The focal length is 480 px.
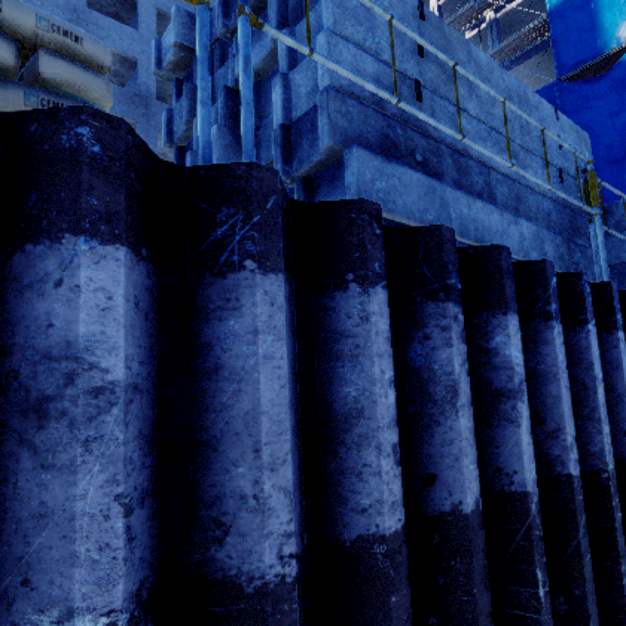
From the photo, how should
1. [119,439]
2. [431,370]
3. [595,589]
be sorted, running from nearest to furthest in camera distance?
[119,439], [431,370], [595,589]

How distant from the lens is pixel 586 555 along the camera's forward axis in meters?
2.52

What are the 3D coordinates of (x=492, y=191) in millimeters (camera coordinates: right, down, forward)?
(1494, -999, 4068)

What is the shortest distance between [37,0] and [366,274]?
31.8m

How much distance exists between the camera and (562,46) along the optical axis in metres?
26.7

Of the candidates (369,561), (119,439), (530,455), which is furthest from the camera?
(530,455)

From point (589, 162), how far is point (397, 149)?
235 centimetres

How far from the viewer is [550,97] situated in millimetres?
26938

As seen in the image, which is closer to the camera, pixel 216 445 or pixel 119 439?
pixel 119 439

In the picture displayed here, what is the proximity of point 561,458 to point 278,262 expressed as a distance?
2044mm

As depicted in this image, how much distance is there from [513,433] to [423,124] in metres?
2.29

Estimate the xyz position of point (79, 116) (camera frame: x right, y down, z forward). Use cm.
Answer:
(-59, -49, 121)

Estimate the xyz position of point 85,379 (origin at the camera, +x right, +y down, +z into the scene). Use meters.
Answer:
(-0.53, 0.16, 1.09)

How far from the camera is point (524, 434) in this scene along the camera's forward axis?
2314mm

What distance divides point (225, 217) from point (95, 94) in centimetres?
144

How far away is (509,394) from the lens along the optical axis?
2.34 metres

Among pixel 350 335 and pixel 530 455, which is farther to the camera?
pixel 530 455

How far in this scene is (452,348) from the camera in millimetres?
2058

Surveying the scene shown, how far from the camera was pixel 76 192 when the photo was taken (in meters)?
1.17

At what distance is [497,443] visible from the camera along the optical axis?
2.29 metres

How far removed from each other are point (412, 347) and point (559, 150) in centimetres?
413

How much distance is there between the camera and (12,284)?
1127mm

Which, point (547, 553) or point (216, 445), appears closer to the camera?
point (216, 445)
